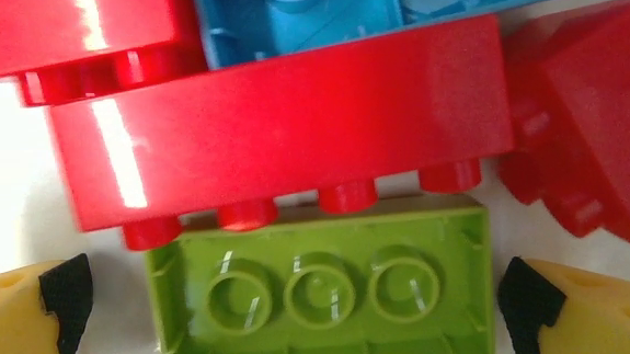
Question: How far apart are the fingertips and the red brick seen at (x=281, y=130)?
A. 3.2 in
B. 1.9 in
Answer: B

